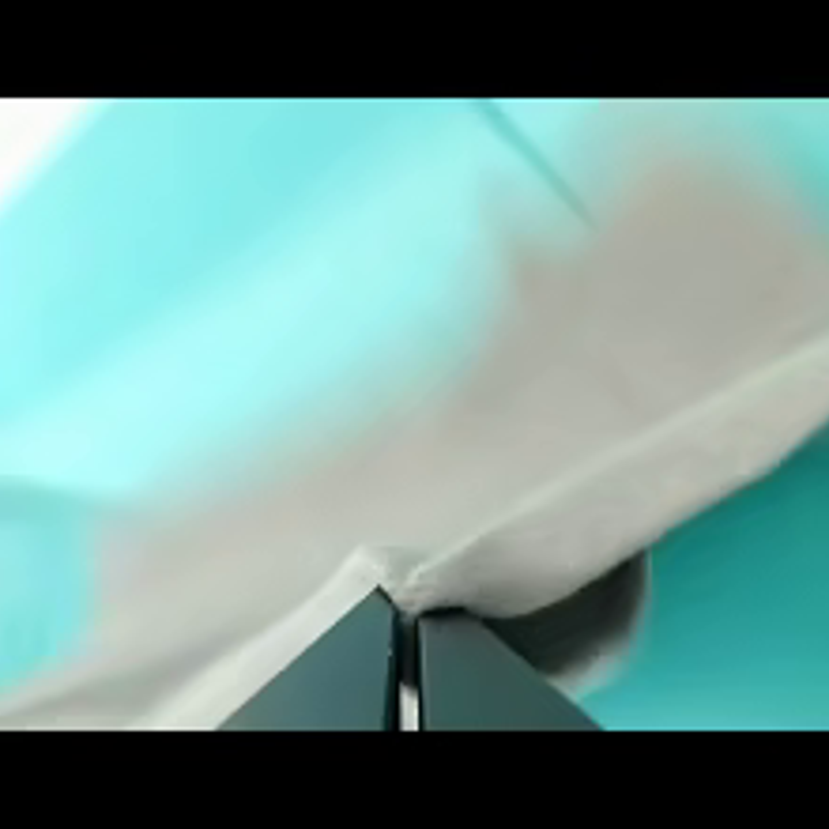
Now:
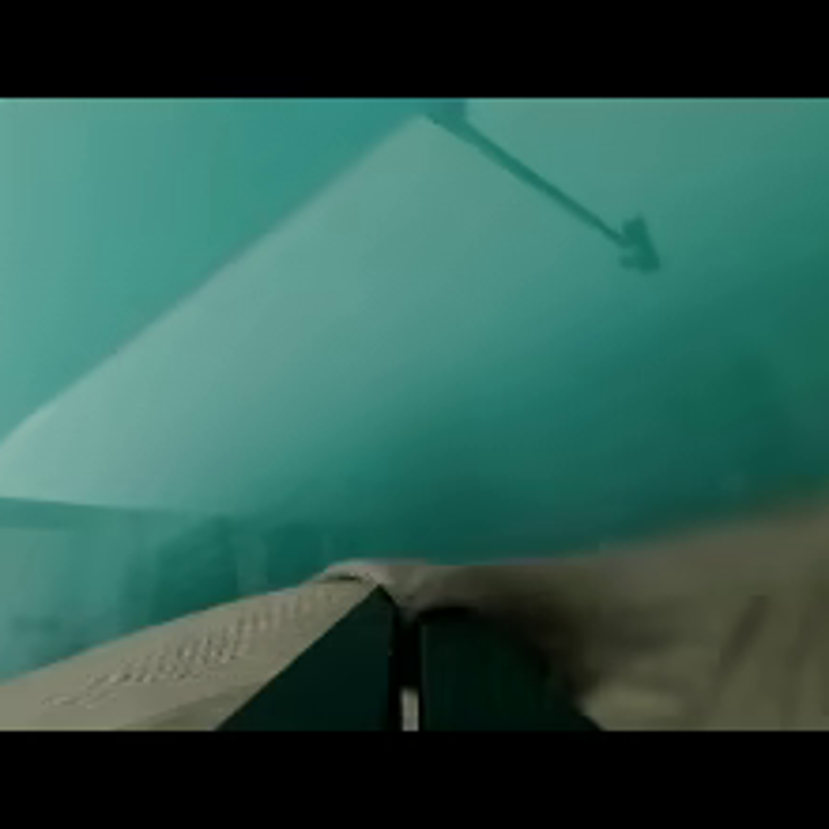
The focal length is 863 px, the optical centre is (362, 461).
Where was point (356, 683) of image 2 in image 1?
on the gripper
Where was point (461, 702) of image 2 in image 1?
on the gripper
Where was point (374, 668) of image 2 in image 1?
on the gripper
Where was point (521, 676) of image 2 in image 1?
on the gripper
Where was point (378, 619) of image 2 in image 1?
on the gripper
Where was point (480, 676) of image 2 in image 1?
on the gripper
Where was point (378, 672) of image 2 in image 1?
on the gripper
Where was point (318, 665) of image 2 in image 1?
on the gripper
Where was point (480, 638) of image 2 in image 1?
on the gripper
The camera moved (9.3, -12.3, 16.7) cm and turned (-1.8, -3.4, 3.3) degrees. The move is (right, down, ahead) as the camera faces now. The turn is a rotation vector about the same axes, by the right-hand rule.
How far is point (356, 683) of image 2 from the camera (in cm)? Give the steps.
Match in image 1: it moves with the camera, so can't triangulate
Estimated depth ≈ 12.0 cm
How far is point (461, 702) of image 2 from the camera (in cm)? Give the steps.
Match in image 1: it moves with the camera, so can't triangulate
Estimated depth ≈ 11.3 cm
